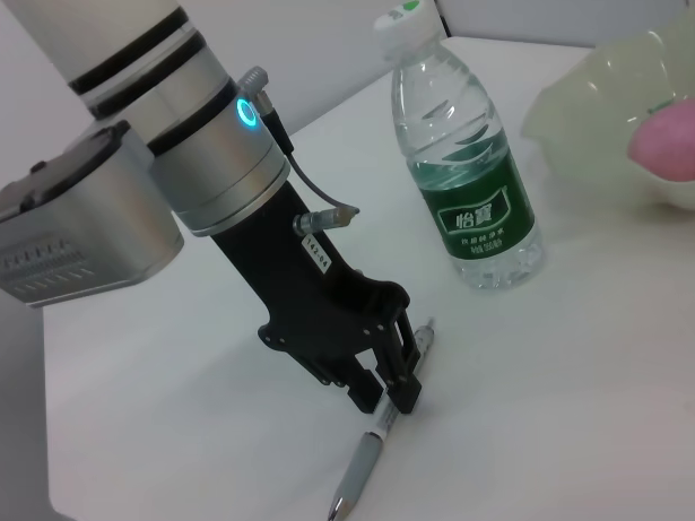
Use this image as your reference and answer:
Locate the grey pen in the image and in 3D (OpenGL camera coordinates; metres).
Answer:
(359, 470), at (0.006, -0.109, -0.357)

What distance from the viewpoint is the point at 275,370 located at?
18.66 inches

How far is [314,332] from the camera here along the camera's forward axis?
1.105 feet

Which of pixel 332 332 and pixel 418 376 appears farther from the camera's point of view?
pixel 418 376

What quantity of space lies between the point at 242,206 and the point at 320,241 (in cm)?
4.6

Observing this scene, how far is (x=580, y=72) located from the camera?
51.2cm

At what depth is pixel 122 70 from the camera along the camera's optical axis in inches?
9.94

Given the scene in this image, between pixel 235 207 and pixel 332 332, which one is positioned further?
pixel 332 332

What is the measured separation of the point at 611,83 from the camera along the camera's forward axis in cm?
51.3

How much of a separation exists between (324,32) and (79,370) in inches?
19.51

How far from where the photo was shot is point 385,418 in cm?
37.9

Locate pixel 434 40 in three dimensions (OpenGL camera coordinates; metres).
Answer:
(0.046, 0.117, -0.366)

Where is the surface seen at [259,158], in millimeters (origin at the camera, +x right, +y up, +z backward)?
(-37, 43, -290)

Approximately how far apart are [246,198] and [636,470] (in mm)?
204

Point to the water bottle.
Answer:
(468, 184)

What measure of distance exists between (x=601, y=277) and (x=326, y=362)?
17.2 centimetres

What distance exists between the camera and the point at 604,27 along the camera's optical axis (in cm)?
63.7

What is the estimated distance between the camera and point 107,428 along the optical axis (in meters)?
0.508

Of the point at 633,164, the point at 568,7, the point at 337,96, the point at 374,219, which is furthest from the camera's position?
the point at 337,96
